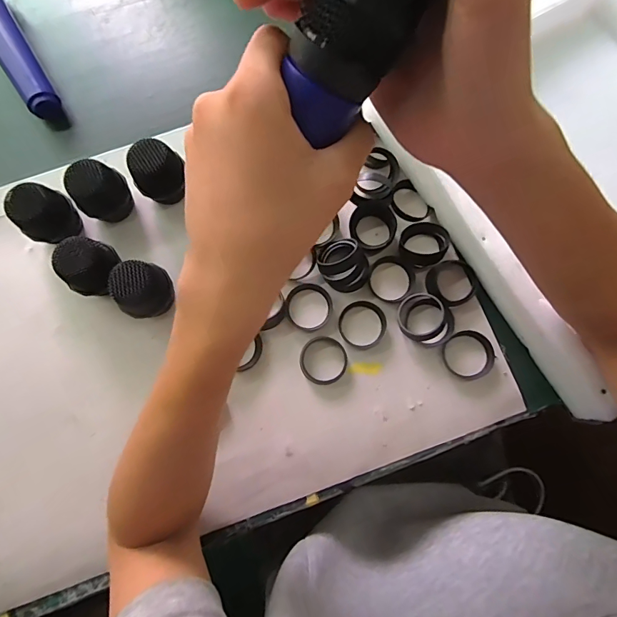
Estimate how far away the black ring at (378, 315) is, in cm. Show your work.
Endpoints: (362, 300), (362, 350)
True span: about 4.7 cm
Span in pixels = 350 - 300 = 50 px
Focal length: about 410 px
Distance from the camera = focal length * true span / span in pixels = 410 * 4.7 / 50 = 38.5 cm
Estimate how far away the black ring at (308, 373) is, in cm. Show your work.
Endpoints: (323, 335), (323, 385)
True span: about 4.6 cm
Span in pixels = 385 - 335 = 50 px
Distance from the camera = focal length * true span / span in pixels = 410 * 4.6 / 50 = 37.7 cm
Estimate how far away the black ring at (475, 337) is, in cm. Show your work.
Endpoints: (441, 355), (495, 355)
True span: about 5.0 cm
Span in pixels = 495 - 441 = 54 px
Distance from the camera = focal length * true span / span in pixels = 410 * 5.0 / 54 = 38.0 cm
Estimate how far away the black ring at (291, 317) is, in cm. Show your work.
Endpoints: (308, 283), (308, 332)
True span: about 4.7 cm
Span in pixels = 332 - 283 = 49 px
Distance from the camera = focal length * true span / span in pixels = 410 * 4.7 / 49 = 39.3 cm
